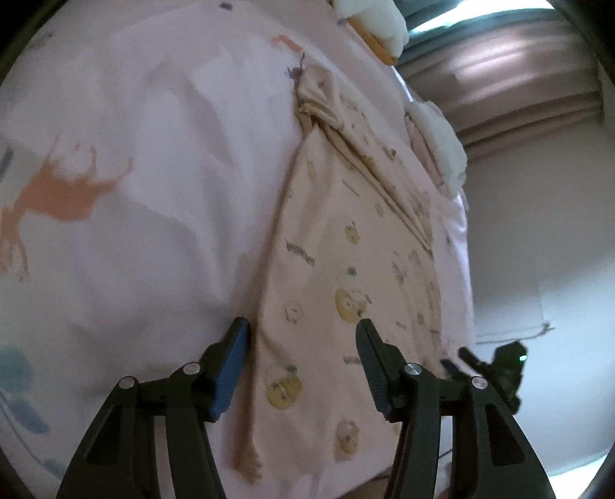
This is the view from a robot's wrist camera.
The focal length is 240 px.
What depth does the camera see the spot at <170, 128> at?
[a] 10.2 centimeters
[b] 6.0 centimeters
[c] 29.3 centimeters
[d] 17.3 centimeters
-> [a] 10.2 centimeters
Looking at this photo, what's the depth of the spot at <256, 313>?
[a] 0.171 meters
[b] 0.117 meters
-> [b] 0.117 meters
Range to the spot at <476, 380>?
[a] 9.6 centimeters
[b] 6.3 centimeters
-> [b] 6.3 centimeters
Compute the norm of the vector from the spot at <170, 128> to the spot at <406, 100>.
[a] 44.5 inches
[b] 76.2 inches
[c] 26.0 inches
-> [c] 26.0 inches
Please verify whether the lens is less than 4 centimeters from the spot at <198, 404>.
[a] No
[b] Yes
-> [a] No
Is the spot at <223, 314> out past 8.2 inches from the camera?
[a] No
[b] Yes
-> [a] No
